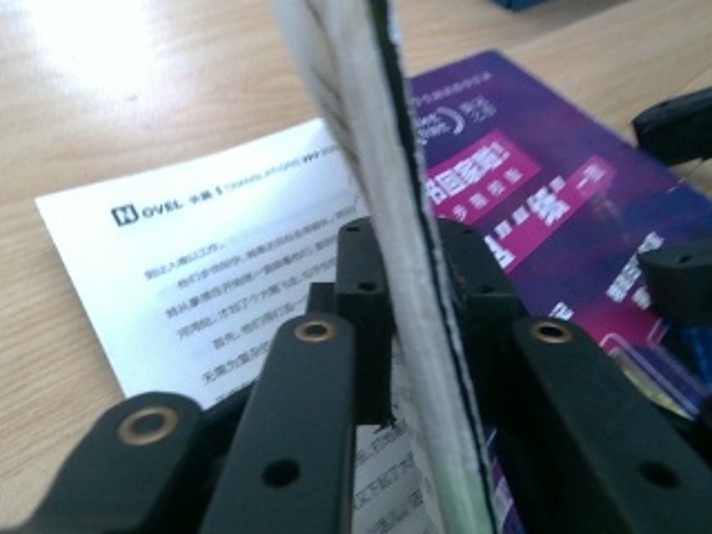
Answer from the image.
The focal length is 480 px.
quick q: the point at (432, 339) farther from cam than the point at (610, 181)? No.
what is distance of the point at (599, 78) to the camera
(Unit: centimeters) About 21.3 cm.
From where the camera stands, is the point at (461, 239) or the point at (666, 354) closer? The point at (461, 239).
Depth reading at the point at (254, 354), in centimeters? About 12.8 cm.
Let me know the depth of the point at (279, 216). (Unit: centimeters) About 15.5 cm.
